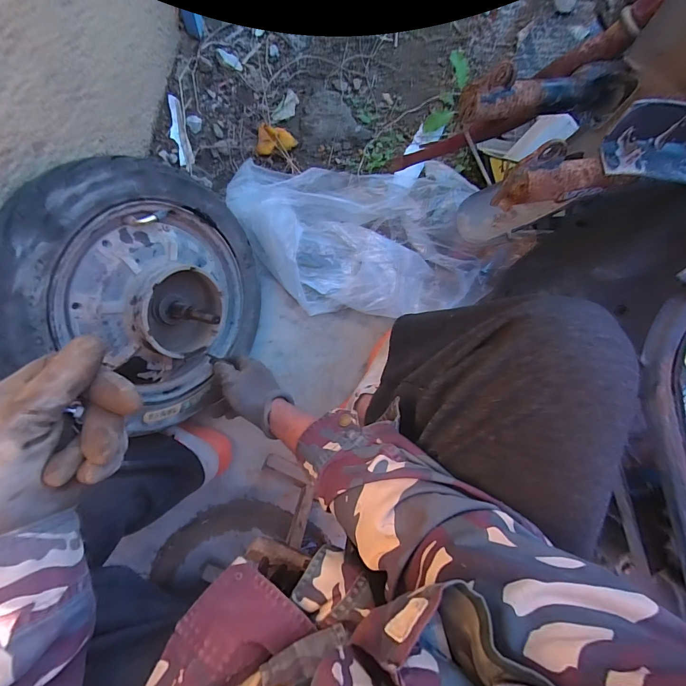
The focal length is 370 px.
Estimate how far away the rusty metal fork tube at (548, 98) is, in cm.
44.2
